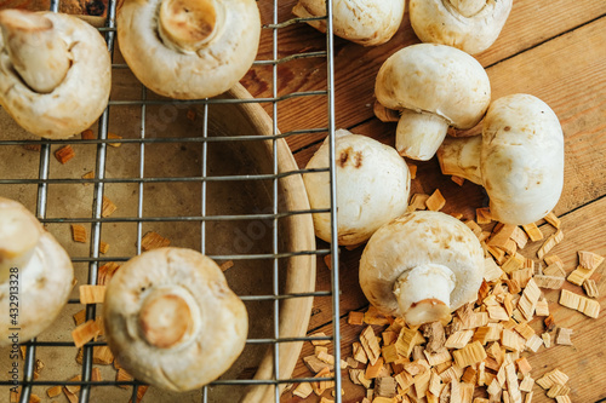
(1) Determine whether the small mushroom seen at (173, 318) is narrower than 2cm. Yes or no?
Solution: no
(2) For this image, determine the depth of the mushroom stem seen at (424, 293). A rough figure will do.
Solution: approx. 32cm
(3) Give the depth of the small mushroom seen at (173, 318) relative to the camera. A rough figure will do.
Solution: approx. 26cm
